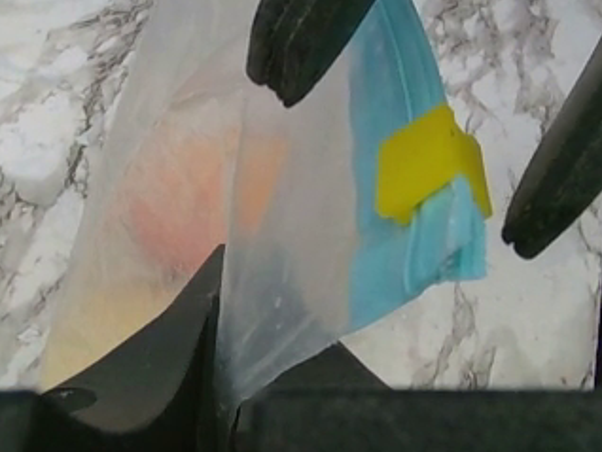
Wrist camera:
depth of the point at column 40, row 188 (cm) = 40.1
the point at column 214, row 333 distance from viewpoint (cm) = 9.8
the point at column 99, row 371 camera depth (cm) = 8.5
the point at column 470, row 16 camera distance (cm) = 54.9
